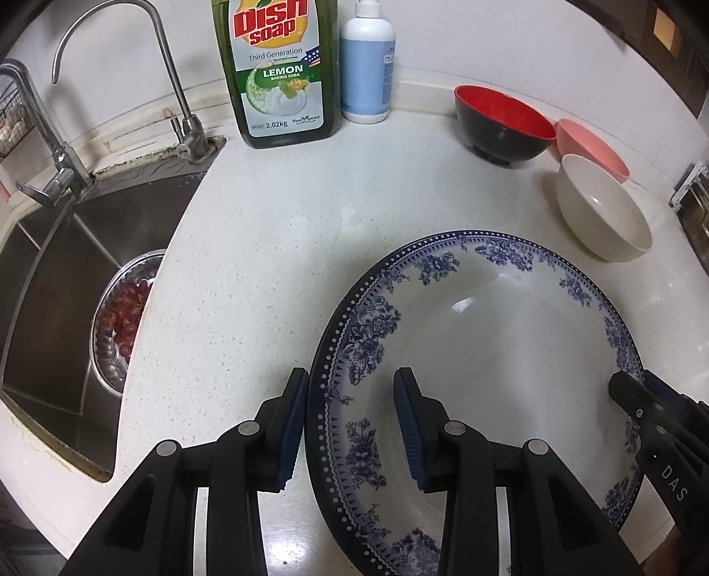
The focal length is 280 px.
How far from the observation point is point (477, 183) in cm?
24.4

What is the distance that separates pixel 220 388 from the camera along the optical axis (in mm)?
146

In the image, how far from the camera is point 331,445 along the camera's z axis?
0.100 m

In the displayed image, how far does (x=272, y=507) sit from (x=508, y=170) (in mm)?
361

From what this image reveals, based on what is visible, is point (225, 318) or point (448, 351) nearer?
point (448, 351)

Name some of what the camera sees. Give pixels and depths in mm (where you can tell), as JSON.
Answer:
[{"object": "sink", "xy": [69, 276]}, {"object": "white desk", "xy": [272, 249], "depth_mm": 198}, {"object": "dish soap bottle", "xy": [277, 69], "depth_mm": 189}, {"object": "blue-and-white plate", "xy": [484, 359], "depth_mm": 142}]

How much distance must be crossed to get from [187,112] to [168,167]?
8.7cm

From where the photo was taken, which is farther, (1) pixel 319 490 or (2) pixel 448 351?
(2) pixel 448 351

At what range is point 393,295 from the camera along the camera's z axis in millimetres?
142

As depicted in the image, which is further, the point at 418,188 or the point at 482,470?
the point at 418,188

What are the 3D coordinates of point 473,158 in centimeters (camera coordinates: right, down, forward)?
(13.0, -14.3, 26.9)

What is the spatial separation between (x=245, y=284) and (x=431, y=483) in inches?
6.41

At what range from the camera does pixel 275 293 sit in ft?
0.588

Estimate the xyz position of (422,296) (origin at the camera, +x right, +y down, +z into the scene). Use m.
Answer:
(0.036, 0.004, 0.146)

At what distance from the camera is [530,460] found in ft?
0.193

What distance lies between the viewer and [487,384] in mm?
136

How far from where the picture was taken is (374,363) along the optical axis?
0.415 ft

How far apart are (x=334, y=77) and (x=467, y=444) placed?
29.9cm
